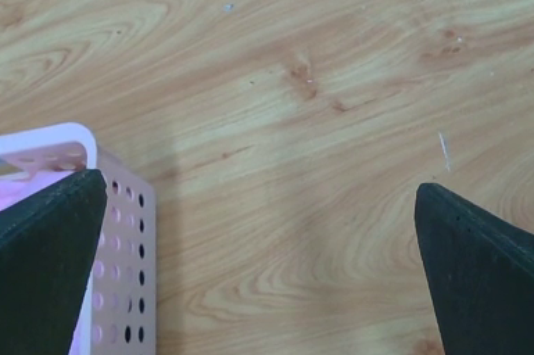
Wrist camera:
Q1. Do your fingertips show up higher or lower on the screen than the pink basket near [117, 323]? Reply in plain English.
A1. The fingertips are higher in the photo.

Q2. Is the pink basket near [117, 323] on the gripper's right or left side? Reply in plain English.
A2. For the pink basket, it's left.

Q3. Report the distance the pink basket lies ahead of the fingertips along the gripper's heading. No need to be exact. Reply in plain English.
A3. 1 cm along the approach axis.

